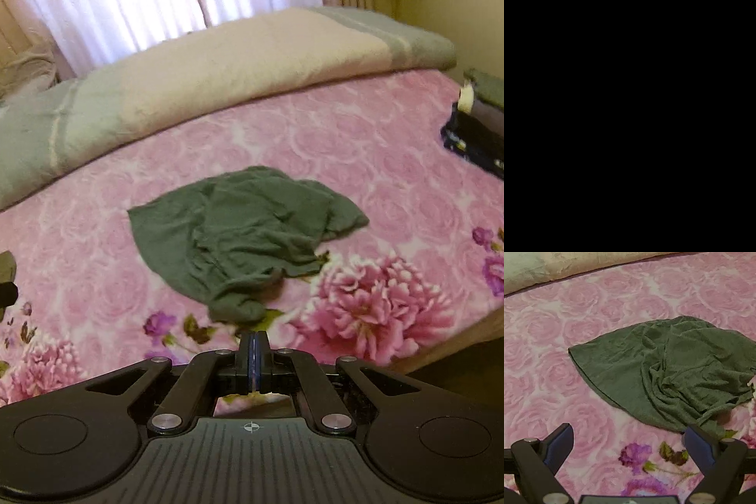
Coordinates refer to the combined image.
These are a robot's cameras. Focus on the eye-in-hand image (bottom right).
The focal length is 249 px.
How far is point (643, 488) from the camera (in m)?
0.398
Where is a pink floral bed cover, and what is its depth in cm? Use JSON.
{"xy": [517, 355], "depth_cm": 55.8}
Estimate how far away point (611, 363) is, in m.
0.541
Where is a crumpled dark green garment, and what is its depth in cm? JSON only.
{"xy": [668, 368], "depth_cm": 48.3}
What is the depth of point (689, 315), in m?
0.637
